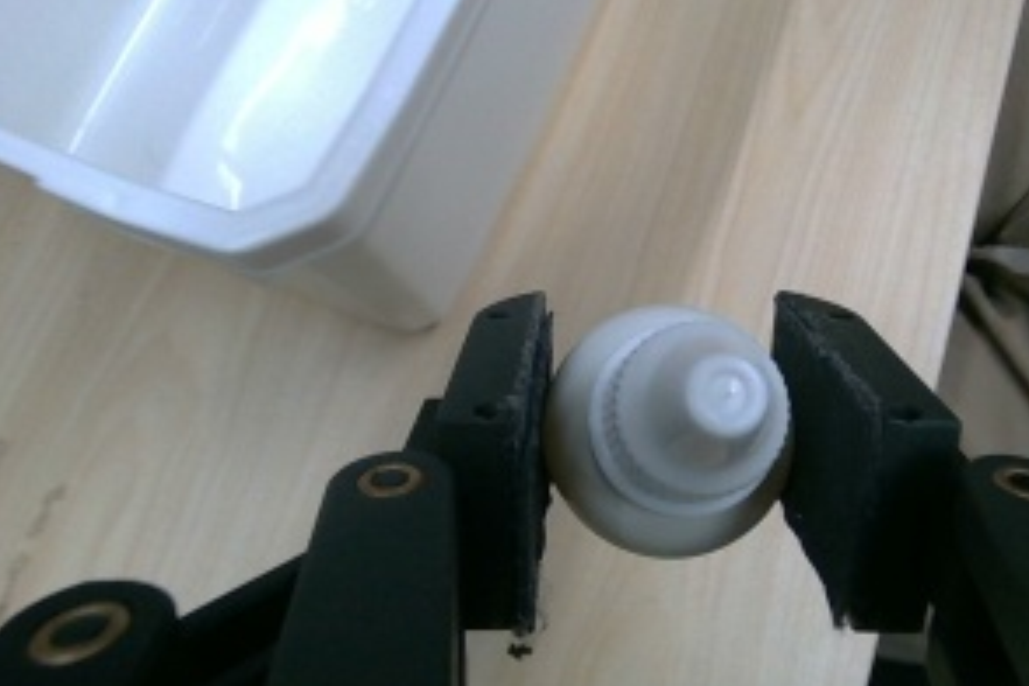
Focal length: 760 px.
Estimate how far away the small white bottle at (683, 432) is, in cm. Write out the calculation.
True span ≈ 2.7 cm
Opposite edges: (547, 432), (785, 432)
Span in the image = 785 - 547 = 238 px
Depth = focal length * true span / span in the image = 760 * 2.7 / 238 = 8.6 cm
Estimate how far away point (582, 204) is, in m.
0.27
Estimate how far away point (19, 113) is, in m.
0.26
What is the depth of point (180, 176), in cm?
27.1
